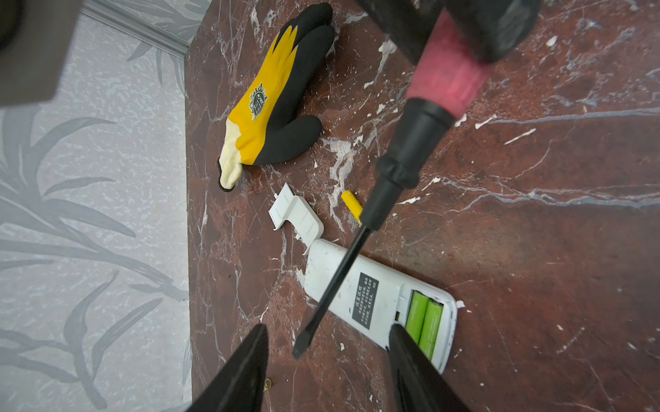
The distance between the camera and the yellow-black glove at (272, 103) comes out to 26.2cm.
The real-world distance between the yellow-black glove at (272, 103) and the surface at (160, 396) is approximately 56.3cm.
The camera depth at the surface at (524, 58) is 13.9cm.
The distance between the camera and the surface at (238, 334) comes out to 34.8cm.
The range from the camera to the surface at (157, 361) is 46.2cm.
For the surface at (177, 142) versus the surface at (160, 396), closer to the camera is the surface at (160, 396).
Between the surface at (375, 103) and the surface at (426, 388), the object deeper in the scene is the surface at (375, 103).
